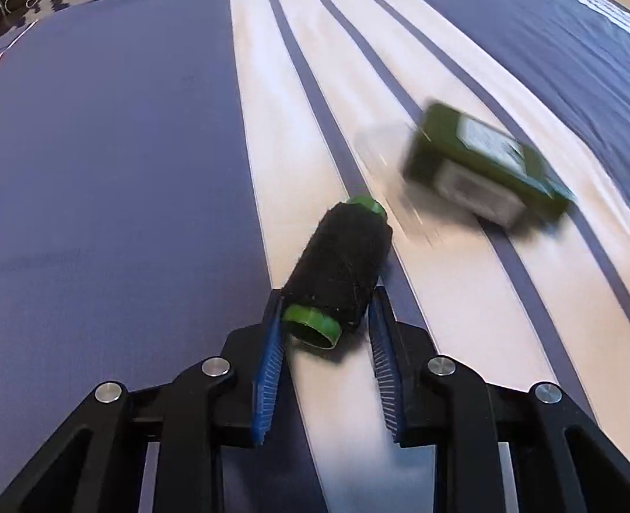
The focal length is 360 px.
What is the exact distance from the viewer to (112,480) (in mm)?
48

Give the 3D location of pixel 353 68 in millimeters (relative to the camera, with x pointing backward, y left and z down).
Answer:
(-222, -26, -129)

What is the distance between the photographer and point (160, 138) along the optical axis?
0.623 ft

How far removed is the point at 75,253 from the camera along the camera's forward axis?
149 mm

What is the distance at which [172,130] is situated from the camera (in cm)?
19.4

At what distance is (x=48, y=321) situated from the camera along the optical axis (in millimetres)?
130

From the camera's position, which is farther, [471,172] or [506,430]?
[471,172]

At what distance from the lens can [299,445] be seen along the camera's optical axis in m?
0.108

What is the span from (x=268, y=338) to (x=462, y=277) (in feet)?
0.282

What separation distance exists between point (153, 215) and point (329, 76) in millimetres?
144

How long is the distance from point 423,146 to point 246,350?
9.8 cm

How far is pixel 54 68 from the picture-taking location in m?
0.269

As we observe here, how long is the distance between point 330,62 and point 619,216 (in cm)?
21.6

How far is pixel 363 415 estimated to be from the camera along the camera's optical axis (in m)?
0.113

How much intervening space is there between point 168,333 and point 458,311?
111 mm

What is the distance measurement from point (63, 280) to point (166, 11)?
0.345 metres

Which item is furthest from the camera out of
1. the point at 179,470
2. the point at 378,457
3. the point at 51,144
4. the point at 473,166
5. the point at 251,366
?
the point at 51,144

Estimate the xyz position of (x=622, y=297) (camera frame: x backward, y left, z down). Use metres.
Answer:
(-0.123, -0.143, 0.025)

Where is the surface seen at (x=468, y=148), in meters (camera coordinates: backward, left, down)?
(-0.127, -0.060, -0.041)

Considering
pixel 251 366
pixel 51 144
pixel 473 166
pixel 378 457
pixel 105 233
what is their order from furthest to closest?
pixel 51 144
pixel 105 233
pixel 473 166
pixel 378 457
pixel 251 366

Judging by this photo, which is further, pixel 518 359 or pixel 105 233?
pixel 105 233

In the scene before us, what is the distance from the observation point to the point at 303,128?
0.189 metres
